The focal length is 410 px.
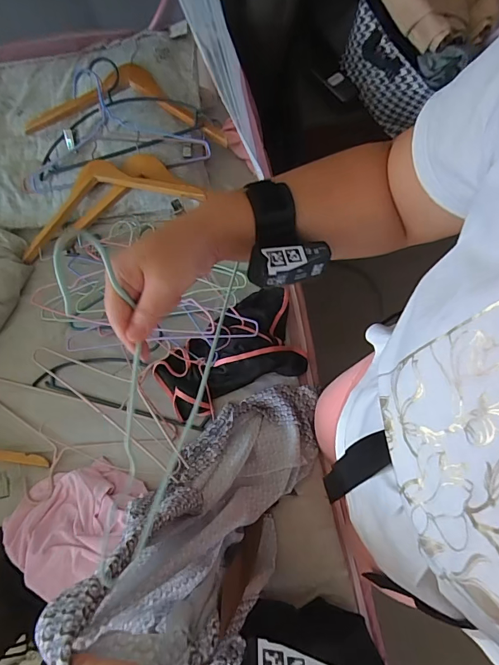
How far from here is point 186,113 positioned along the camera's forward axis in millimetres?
912

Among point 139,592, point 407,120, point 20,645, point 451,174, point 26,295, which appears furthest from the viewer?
point 407,120

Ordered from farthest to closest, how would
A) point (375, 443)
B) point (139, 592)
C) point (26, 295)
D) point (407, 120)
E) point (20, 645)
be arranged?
point (407, 120) > point (26, 295) > point (20, 645) > point (139, 592) > point (375, 443)

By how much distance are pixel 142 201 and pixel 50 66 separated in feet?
1.35

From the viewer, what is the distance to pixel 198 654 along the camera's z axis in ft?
1.05

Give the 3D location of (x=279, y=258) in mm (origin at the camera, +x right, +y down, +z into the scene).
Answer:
(23, -58, 338)

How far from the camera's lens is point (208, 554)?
55.0 cm

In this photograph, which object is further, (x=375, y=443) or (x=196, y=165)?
(x=196, y=165)

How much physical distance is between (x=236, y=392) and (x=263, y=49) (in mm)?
851

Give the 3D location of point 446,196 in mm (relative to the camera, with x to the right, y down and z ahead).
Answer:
(142, -97, 309)

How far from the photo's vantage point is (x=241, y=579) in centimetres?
61.1

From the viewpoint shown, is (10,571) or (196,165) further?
(196,165)

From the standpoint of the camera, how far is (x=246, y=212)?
1.155ft

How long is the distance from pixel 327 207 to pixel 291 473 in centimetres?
50.8

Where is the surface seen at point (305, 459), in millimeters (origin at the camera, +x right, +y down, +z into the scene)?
(102, 240, 748)

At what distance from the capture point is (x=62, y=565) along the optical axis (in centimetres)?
64.6

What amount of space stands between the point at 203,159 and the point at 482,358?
2.678 feet

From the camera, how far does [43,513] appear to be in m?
0.72

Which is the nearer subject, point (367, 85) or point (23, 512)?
point (23, 512)

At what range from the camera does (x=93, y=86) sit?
930 millimetres

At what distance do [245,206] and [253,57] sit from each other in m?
0.92

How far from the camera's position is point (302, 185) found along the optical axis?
36.8cm

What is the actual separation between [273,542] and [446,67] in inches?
38.49
